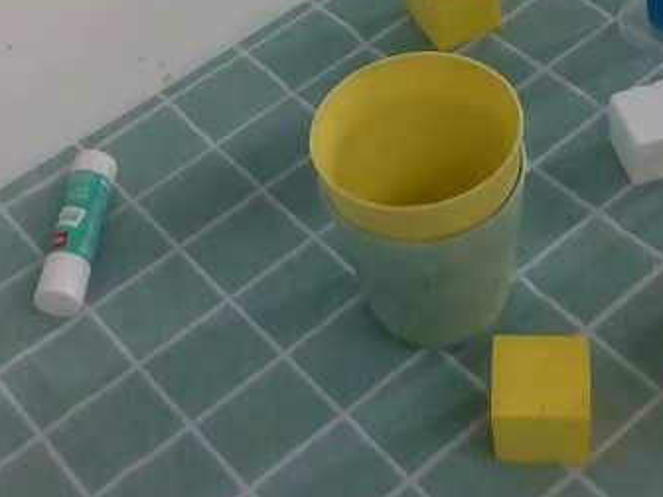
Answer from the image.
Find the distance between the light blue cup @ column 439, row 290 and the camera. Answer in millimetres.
451 mm

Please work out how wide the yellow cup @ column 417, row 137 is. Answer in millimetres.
77 mm

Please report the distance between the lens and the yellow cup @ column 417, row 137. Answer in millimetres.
472 mm

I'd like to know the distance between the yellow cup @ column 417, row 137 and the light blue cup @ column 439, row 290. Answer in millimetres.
64 mm

